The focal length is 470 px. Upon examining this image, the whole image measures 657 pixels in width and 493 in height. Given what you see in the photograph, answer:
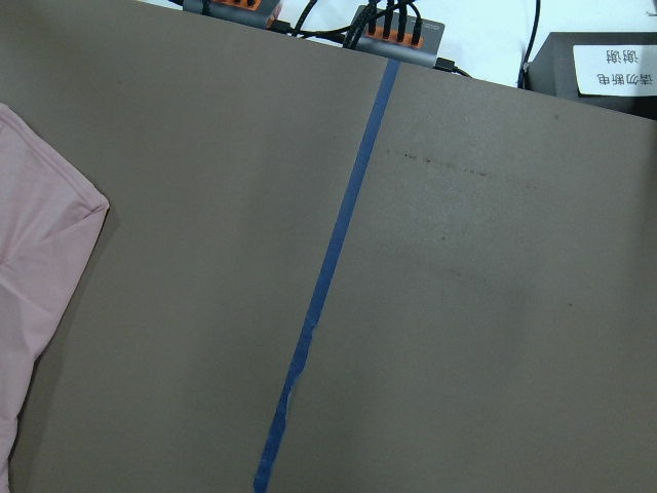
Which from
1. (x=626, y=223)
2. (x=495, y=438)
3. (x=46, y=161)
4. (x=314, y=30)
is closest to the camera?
(x=495, y=438)

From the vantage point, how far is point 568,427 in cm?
32.3

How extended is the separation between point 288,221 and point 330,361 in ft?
0.358

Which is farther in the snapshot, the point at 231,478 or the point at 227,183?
the point at 227,183

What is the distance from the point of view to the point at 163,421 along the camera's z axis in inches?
13.28

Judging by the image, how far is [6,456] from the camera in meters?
0.333

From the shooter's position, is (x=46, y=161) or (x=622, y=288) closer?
(x=622, y=288)

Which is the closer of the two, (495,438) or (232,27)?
(495,438)

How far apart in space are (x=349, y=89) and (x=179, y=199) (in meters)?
0.163

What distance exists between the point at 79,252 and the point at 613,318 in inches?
15.75

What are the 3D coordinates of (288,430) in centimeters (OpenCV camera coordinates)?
(-2.8, 13.0, 33.2)

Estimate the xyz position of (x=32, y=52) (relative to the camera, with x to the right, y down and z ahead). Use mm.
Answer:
(-258, -167, 410)

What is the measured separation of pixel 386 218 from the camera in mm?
362

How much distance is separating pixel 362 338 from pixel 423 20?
0.337m

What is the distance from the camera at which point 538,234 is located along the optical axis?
353 millimetres

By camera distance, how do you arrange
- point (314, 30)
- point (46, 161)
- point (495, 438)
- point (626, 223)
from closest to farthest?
point (495, 438), point (626, 223), point (46, 161), point (314, 30)

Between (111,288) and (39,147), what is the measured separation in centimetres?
13.7

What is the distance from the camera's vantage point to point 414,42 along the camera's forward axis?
468mm

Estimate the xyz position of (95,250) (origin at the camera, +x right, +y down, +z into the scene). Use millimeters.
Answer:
(-182, 4, 369)

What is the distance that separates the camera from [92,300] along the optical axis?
0.360 meters

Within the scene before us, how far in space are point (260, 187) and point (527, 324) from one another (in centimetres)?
22.3

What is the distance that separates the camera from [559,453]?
0.320 meters

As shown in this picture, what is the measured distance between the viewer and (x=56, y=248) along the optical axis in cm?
37.0
